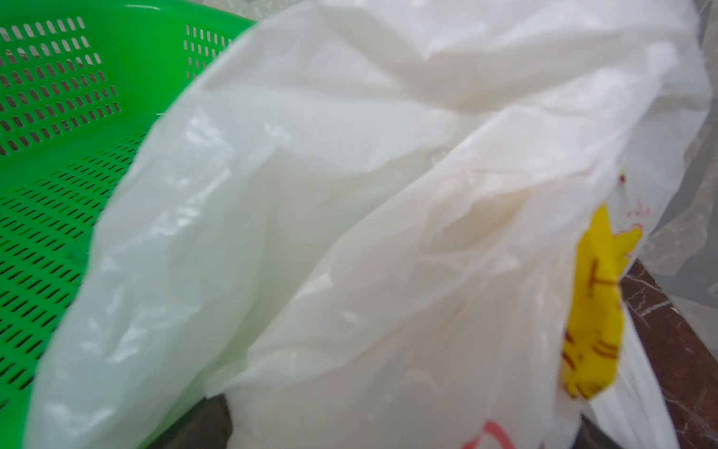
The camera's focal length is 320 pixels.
Along the camera's viewing axis, the green perforated basket at (10, 137) is 24.6cm out.
The photo places the point at (193, 413) at a depth of 7.0cm.
Out of the point at (214, 4) and the point at (272, 125), closest to the camera is the point at (272, 125).
In camera coordinates, the point at (165, 94) has a depth of 32.5cm.
